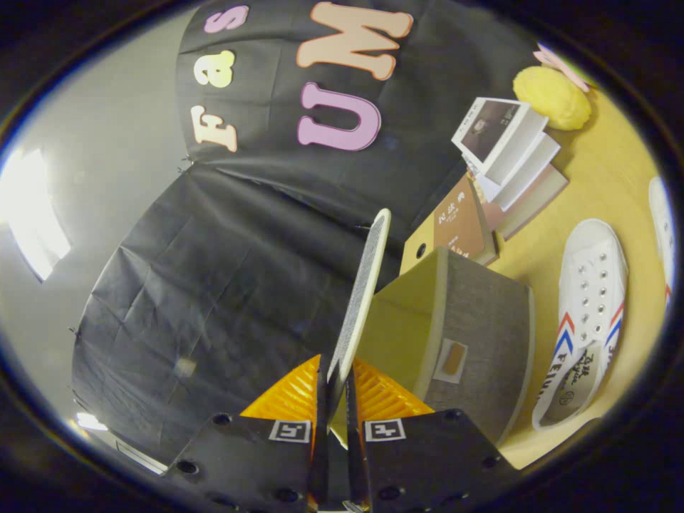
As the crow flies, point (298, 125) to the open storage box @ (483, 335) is 103.1 cm.
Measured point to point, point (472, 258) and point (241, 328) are 82.7 cm apart.
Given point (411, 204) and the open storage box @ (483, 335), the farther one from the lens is point (411, 204).
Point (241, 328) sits 81.2 cm from the camera.
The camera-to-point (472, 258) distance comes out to 38.4 cm.
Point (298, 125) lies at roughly 83.9 cm from the camera.
